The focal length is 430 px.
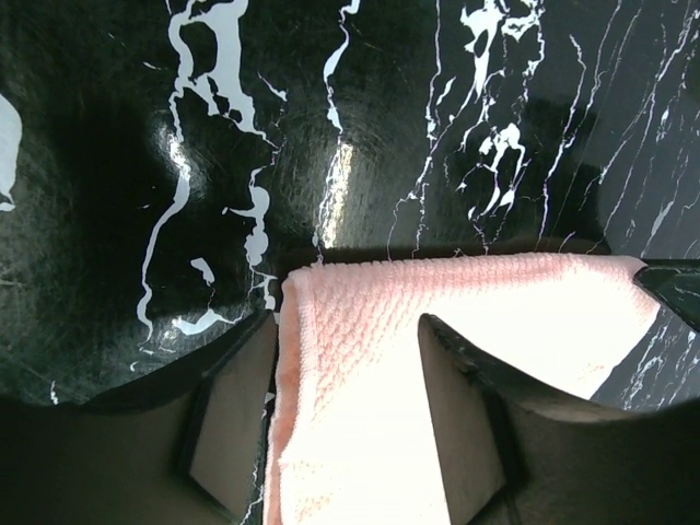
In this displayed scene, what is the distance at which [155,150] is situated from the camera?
0.122 meters

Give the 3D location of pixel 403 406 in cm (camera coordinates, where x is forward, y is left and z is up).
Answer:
(20.3, -2.4, -6.7)

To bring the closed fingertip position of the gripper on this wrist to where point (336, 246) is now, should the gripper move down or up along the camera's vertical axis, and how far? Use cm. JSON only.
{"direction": "up", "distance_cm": 2.7}

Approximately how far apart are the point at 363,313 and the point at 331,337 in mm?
16

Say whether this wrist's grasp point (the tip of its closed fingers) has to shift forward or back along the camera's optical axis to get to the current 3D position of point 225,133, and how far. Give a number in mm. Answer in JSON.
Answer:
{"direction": "back", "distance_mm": 19}

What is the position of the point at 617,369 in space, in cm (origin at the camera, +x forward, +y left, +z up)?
(38.6, -24.3, -9.4)

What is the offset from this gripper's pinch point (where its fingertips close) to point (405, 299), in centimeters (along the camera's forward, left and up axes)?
(2.7, -2.4, 0.6)

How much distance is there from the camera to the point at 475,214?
0.202 meters

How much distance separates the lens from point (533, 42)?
0.580 ft

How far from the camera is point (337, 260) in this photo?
0.564 ft

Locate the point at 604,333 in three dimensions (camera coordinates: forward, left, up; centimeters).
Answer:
(26.5, -15.8, -4.2)

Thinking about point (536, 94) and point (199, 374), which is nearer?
point (199, 374)

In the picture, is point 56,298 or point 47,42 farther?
point 56,298

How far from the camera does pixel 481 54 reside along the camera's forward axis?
166 millimetres

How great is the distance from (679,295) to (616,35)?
14.5cm

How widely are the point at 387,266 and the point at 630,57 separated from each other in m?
0.169

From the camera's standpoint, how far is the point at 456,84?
166 millimetres

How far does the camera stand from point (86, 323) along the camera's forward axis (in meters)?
0.132

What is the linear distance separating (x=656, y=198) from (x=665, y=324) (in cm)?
17.8

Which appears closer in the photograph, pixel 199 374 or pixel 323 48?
pixel 199 374

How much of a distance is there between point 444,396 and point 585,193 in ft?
0.622

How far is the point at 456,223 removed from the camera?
0.650 ft

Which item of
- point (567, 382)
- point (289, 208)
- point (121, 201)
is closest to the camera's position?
point (121, 201)

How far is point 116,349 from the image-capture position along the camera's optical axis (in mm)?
140

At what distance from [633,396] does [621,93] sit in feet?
1.155

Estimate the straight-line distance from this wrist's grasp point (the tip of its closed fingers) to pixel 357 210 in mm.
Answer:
45

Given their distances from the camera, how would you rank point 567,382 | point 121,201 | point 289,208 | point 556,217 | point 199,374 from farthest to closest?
1. point 567,382
2. point 556,217
3. point 289,208
4. point 121,201
5. point 199,374
